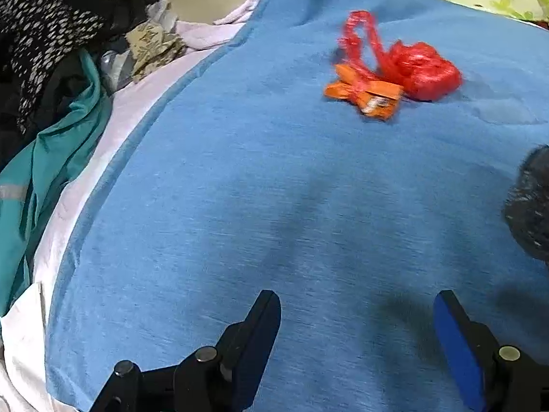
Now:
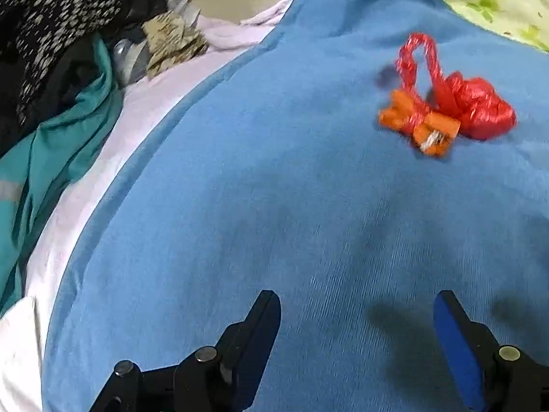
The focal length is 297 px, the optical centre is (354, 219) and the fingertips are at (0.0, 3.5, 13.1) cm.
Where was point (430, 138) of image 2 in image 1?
[371, 103]
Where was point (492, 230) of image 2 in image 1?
[430, 182]
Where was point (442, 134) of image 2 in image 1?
[385, 98]
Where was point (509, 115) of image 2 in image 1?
[450, 73]
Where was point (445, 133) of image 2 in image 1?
[389, 98]
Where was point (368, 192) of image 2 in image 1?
[312, 156]
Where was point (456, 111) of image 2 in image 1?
[398, 76]
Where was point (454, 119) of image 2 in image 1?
[396, 83]
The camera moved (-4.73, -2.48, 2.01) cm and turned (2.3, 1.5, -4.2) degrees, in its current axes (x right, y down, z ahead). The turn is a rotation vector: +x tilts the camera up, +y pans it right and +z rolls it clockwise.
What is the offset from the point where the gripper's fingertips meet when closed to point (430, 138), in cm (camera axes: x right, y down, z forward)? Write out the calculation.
In image 1: (371, 103)
Lens distortion: small
With the camera's turn undone = (371, 103) rotated by (-2.3, -1.5, 4.2) degrees = (371, 118)
Shift in x = 371 - 430 = -59 px
Pixels from centre = 371 - 354 = 17 px
Depth = (focal length * move right - pixels from centre * move ahead) / shift = (297 * (-4.73) - 17 * 2.01) / (-59) = (-1404.81 - 34.17) / (-59) = -1438.98 / (-59) = 24.4 cm
Right of the camera ≈ 6.6 cm
Down from the camera ≈ -7.0 cm
From the fingertips = (right, down, depth) - fingertips = (6.6, -7.0, 24.4) - (0.0, 3.5, 13.1) = (6.6, -10.5, 11.3) cm
Would closing now pinch that exact spot? no
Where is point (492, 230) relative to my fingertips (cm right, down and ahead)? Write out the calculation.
In image 1: (430, 182)
Lens distortion: too large to triangulate
Estimated depth ≈ 20.2 cm
Right of the camera ≈ 10.1 cm
Down from the camera ≈ 0.9 cm
From the fingertips = (right, down, depth) - fingertips = (10.1, 0.9, 20.2) - (0.0, 3.5, 13.1) = (10.1, -2.6, 7.1) cm
Would closing now pinch that exact spot? no
